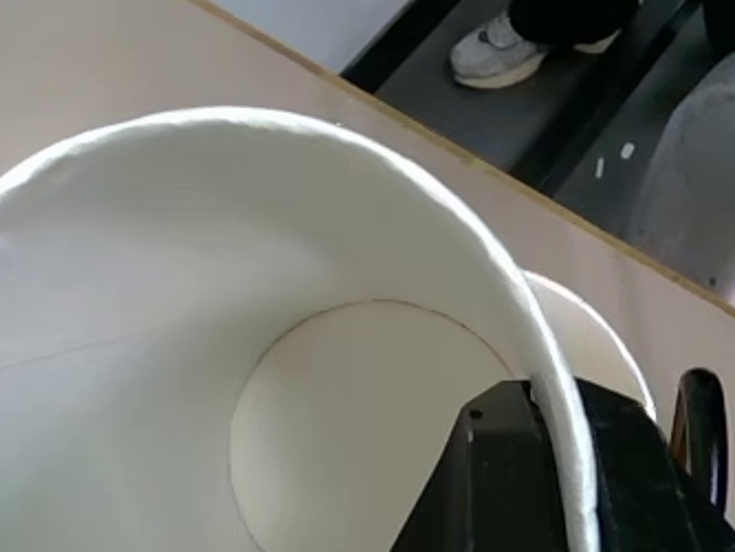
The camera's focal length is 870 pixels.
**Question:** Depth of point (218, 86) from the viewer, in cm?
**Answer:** About 35.0cm.

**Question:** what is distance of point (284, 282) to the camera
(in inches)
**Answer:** About 5.1in.

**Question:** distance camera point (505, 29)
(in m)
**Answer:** About 1.146m.

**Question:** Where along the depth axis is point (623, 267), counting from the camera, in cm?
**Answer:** About 28.0cm.

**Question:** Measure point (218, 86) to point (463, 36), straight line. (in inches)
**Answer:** About 35.9in.

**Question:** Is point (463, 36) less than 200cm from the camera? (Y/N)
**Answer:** Y.

